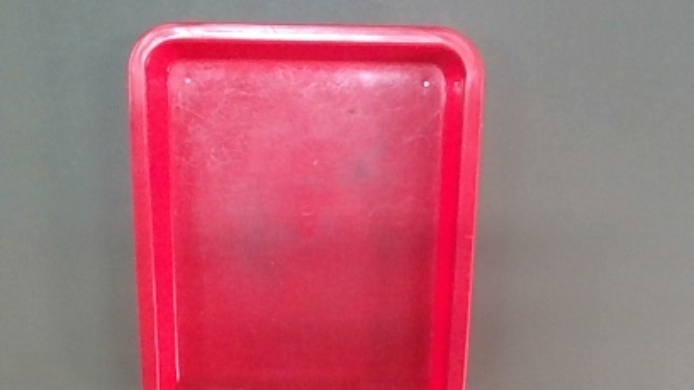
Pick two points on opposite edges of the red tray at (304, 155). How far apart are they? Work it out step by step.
Actual size ≈ 26.0 cm
Opposite edges: (136, 231), (472, 234)
Size in the image = √((472 − 136)² + (234 − 231)²) = 336 px
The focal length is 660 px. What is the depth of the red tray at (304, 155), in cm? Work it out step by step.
Distance from the camera = focal length × actual size ÷ size in the image = 660 × 26.0 ÷ 336 = 51.1 cm
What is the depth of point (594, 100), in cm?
52.2
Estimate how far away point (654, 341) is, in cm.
56.6
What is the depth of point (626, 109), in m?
0.52
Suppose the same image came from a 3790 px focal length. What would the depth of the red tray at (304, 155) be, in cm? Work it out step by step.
Distance from the camera = focal length × actual size ÷ size in the image = 3790 × 26.0 ÷ 336 = 293.3 cm
